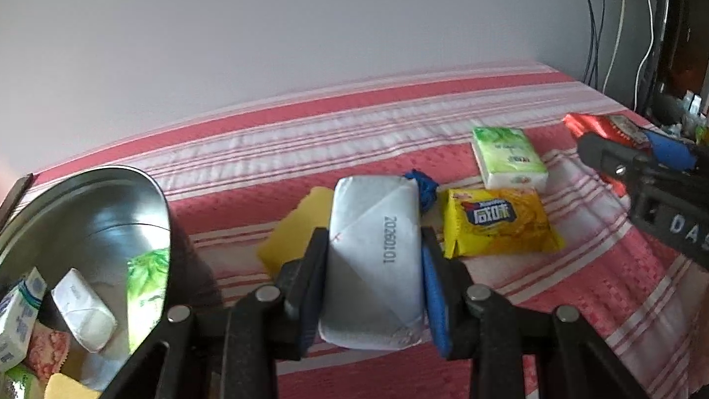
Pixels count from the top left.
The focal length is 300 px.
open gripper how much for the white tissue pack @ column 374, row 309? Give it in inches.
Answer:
1.2 inches
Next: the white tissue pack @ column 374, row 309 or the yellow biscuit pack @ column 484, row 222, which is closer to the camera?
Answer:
the white tissue pack
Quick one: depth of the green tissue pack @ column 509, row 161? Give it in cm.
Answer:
21.4 centimetres
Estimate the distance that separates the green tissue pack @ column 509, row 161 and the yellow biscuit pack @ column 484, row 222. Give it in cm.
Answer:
6.3 centimetres
